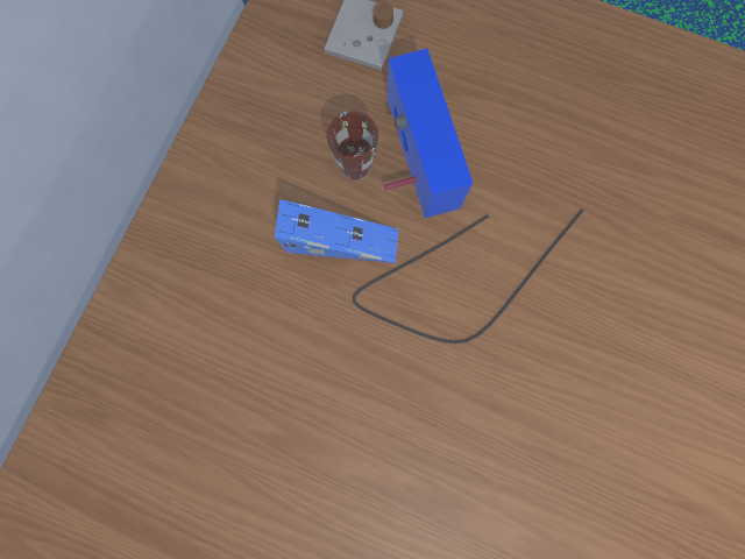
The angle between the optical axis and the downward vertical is 10 deg.
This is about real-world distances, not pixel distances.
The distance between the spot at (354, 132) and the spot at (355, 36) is 16.7 centimeters.
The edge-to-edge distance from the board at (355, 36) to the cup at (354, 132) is 12.1 centimeters.
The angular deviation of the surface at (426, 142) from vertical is 90 deg.
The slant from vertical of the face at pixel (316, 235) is 62 deg.
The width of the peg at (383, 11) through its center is 2.8 centimeters.
